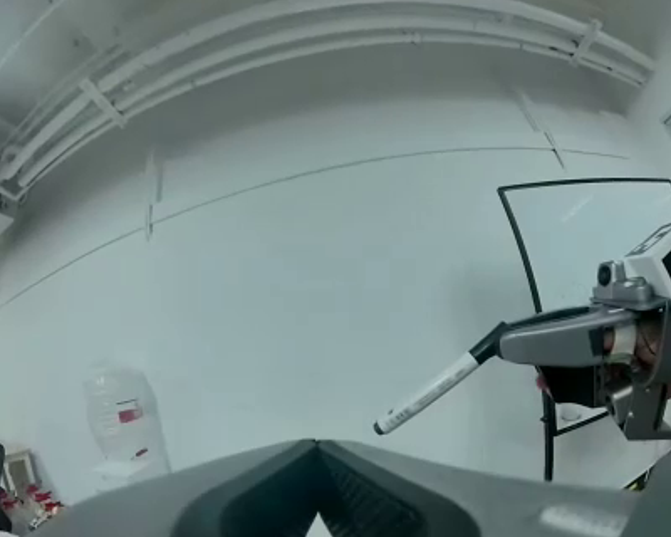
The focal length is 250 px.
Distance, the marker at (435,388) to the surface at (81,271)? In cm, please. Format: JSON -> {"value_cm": 203.0}
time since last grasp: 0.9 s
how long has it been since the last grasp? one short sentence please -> it's been 0.9 s since the last grasp.
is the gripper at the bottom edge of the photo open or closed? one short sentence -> the gripper is closed, with its fingertips together.
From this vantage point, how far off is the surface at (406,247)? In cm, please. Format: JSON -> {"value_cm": 110.4}
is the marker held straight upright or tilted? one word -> tilted
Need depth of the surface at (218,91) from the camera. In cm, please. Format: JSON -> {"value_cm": 154.4}
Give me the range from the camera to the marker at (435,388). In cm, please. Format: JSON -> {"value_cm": 17.0}
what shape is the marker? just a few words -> a long, thin cylinder
